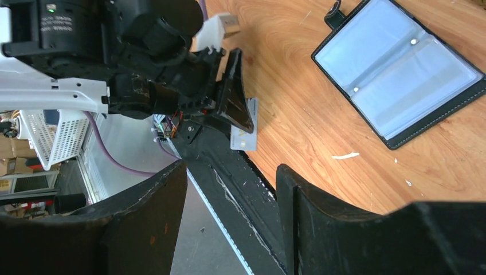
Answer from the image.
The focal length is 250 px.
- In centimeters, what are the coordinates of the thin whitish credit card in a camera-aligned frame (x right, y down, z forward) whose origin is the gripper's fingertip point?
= (1.1, -1.1, 25.5)
